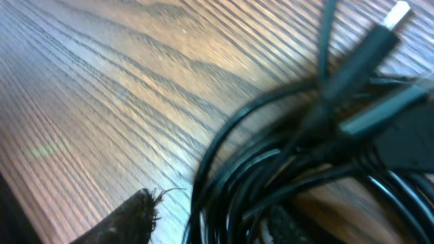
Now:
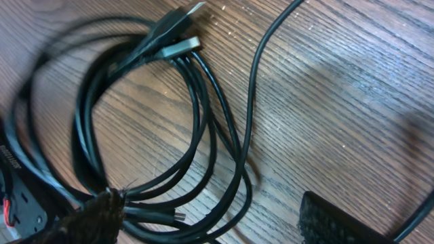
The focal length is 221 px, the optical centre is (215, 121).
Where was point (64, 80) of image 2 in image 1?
[55, 49]
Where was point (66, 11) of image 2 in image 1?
out of view
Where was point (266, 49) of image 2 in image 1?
out of view
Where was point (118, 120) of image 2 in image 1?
[145, 122]
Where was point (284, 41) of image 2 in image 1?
out of view
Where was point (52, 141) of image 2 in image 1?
[27, 144]
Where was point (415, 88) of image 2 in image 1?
out of view
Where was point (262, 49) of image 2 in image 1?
out of view
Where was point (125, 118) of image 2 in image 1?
[160, 121]
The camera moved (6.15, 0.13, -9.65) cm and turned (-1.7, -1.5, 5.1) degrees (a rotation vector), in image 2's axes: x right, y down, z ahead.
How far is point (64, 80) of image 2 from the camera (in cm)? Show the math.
Match in image 1: (55, 49)
Lens distortion: small
Without the rotation = (55, 49) rotated by (1.7, 1.5, -5.1) degrees = (56, 57)
Parallax in y = 57 - 80 = -23 px
Pixels from centre = 57 - 121 = -64 px
Depth = (focal length * move down - pixels from centre * move ahead) / parallax = (221 * 0.13 - (-64) * (-9.65)) / (-23) = (28.73 - 617.6) / (-23) = -588.87 / (-23) = 25.6 cm
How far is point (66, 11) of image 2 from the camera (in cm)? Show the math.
Match in image 1: out of view, so can't triangulate
Depth ~ 23.4 cm
